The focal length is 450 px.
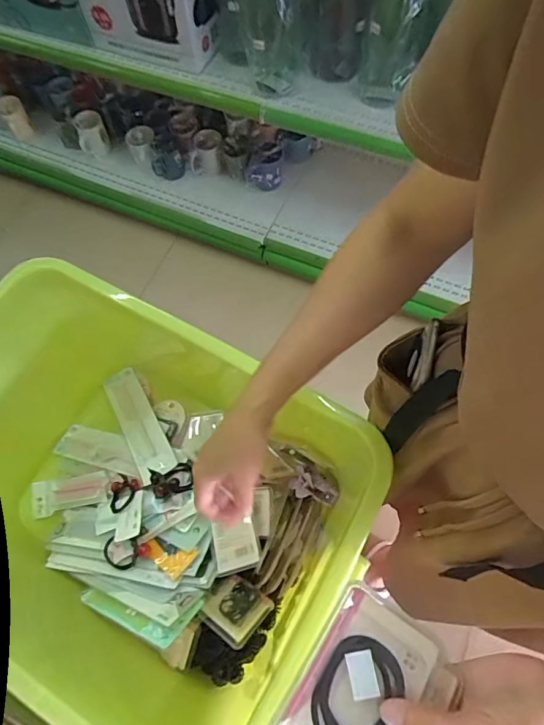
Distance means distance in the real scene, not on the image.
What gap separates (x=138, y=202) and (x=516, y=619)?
4.590 feet

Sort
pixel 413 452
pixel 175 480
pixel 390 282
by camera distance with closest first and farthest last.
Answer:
pixel 390 282 → pixel 413 452 → pixel 175 480

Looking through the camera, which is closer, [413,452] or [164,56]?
[413,452]

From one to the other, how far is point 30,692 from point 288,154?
52.62 inches

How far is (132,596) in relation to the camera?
1.972 ft

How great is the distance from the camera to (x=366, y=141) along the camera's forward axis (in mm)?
962

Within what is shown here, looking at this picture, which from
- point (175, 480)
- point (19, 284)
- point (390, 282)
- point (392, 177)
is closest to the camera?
point (390, 282)

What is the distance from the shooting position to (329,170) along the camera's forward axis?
58.05 inches

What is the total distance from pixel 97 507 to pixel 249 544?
0.832 feet

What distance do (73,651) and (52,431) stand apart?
13.74 inches

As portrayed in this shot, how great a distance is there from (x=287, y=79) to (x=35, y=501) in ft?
3.205

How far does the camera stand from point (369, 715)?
26.4cm

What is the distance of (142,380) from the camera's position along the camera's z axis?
834 millimetres

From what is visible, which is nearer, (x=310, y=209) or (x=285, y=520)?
(x=285, y=520)

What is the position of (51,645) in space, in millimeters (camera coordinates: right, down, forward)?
(-293, 377, 603)

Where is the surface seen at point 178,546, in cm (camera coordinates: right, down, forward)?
(-13.2, 25.9, 63.8)

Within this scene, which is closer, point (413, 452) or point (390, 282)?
point (390, 282)

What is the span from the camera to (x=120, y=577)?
62.5cm

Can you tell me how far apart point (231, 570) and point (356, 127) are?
868 mm

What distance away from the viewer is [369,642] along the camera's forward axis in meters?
0.281

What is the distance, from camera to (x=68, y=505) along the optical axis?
720 millimetres

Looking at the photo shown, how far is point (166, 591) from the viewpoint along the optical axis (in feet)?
1.961

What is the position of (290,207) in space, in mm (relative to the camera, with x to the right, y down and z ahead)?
(55, -475, 1386)
